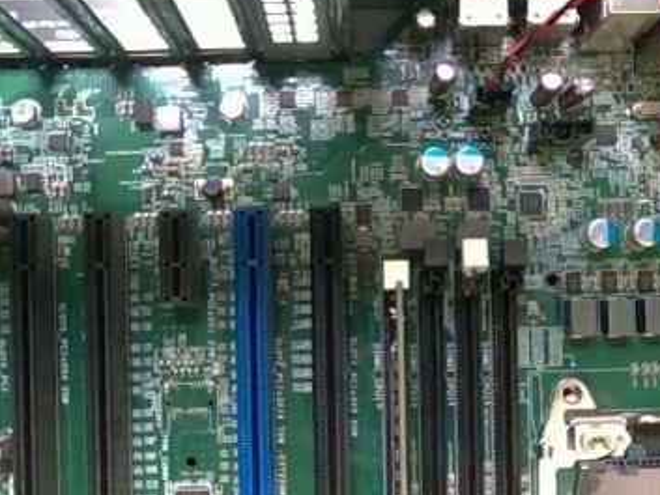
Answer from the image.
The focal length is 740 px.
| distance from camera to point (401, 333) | 20.3 centimetres |
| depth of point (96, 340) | 19.7 centimetres |
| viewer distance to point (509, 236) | 20.7 centimetres |
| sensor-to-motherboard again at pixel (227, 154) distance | 21.2 centimetres |
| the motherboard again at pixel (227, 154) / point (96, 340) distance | 6.3 centimetres |
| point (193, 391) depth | 20.6 centimetres |
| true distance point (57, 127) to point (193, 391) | 8.4 centimetres |
